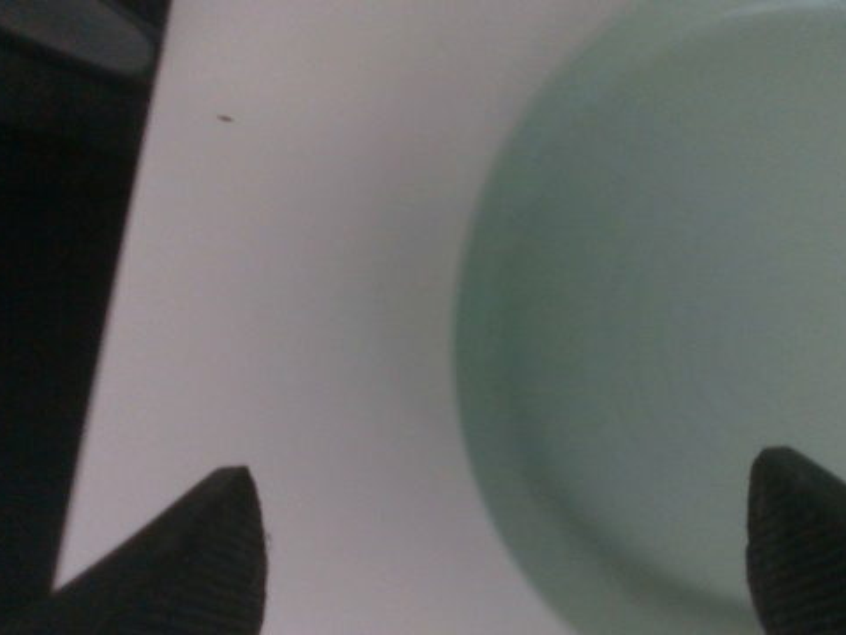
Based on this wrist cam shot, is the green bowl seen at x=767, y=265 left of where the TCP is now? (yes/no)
no

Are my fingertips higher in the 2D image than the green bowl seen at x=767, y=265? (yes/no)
no

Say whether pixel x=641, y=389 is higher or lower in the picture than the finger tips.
higher

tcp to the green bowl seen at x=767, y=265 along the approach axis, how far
about 10.0cm

